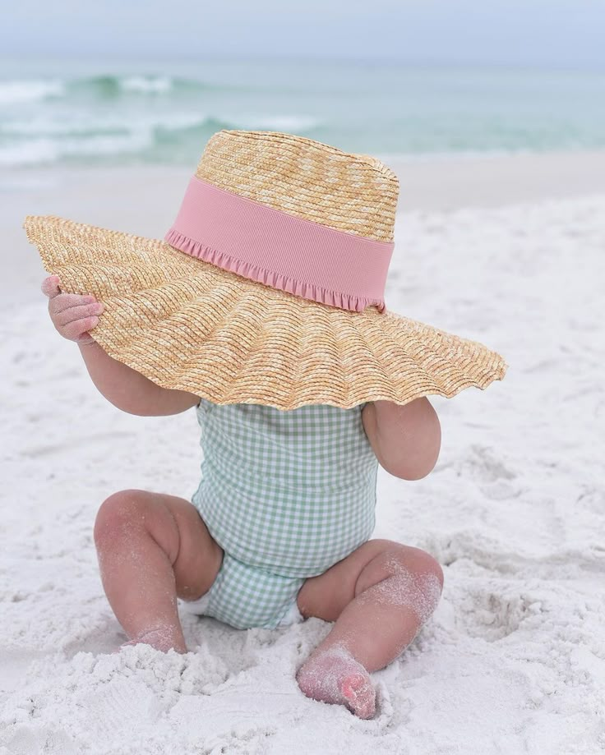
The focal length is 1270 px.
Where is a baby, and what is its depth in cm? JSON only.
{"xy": [269, 525], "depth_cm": 112.9}
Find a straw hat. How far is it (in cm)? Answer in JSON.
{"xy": [265, 284], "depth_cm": 105.0}
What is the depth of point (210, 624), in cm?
117.1
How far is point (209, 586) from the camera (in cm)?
116.5
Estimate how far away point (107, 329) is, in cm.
98.7
